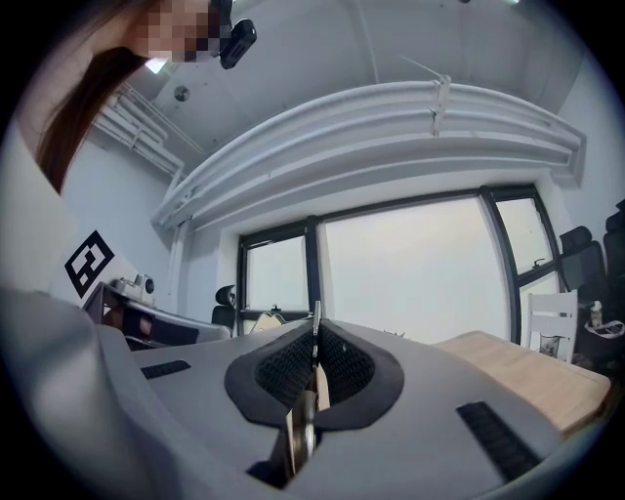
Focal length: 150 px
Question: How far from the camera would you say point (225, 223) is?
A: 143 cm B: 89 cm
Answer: A

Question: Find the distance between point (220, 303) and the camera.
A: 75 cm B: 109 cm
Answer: B

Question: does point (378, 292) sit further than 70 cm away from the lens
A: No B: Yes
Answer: B

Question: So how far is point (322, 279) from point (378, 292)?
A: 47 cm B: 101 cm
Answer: A

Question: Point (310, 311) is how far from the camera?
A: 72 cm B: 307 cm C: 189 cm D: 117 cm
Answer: D

